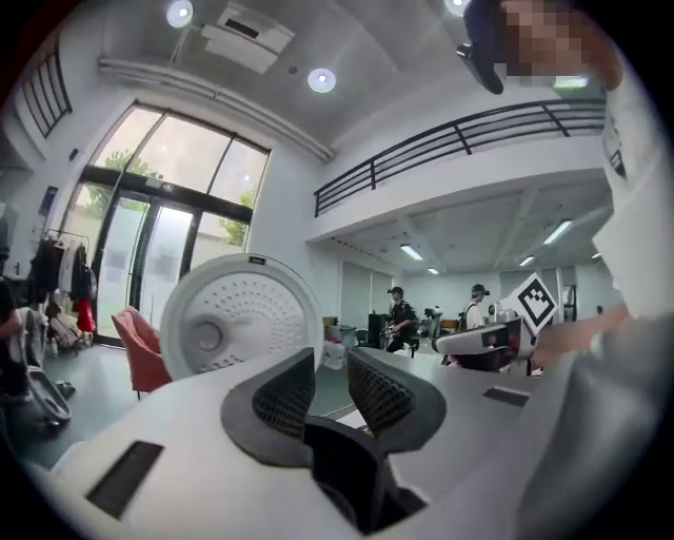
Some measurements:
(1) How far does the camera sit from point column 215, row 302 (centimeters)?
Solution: It's 21.6 cm away.
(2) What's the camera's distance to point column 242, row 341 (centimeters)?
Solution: 23.1 cm or so.
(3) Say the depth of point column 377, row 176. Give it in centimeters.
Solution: About 253.2 cm from the camera.
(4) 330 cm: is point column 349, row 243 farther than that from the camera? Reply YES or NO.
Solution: YES
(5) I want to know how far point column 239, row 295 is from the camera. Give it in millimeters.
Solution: About 242 mm.
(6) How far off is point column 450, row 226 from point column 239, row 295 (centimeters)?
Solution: It comes to 353.3 cm.
